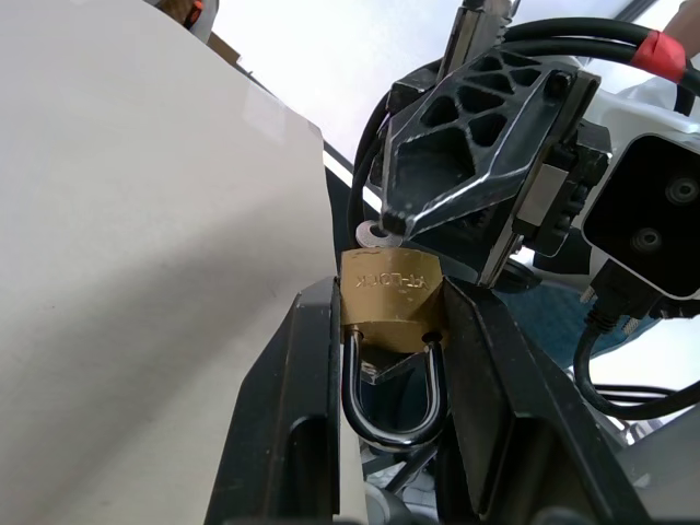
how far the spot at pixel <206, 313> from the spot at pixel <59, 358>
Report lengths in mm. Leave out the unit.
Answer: 87
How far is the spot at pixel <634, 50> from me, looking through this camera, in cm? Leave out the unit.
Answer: 12.4
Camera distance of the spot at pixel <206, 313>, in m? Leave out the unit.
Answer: 0.271
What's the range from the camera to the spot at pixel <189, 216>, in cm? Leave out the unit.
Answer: 32.3
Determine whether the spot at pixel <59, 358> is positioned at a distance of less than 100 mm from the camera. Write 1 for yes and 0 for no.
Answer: 0
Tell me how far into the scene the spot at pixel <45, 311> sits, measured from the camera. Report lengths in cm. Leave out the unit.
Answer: 20.7
